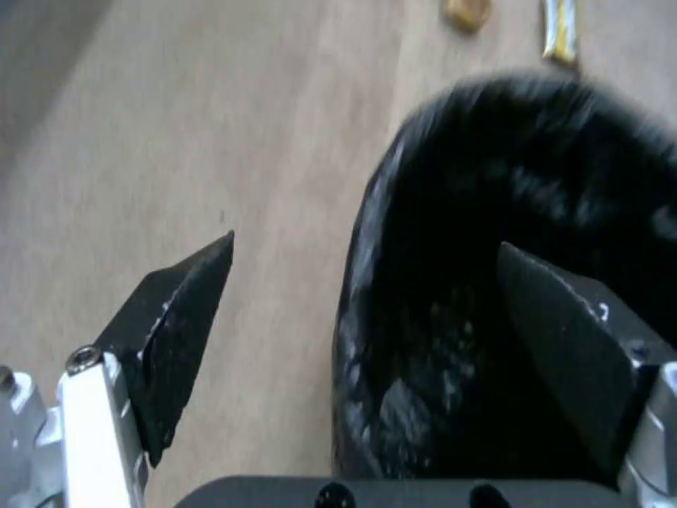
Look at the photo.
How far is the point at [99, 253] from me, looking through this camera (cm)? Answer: Roughly 41.0 cm from the viewpoint.
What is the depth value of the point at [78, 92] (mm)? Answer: 474 mm.
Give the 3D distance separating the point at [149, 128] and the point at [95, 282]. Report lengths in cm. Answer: Just about 17.5 cm.
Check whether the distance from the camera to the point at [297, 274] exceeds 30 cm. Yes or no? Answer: yes
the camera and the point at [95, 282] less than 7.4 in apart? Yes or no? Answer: no
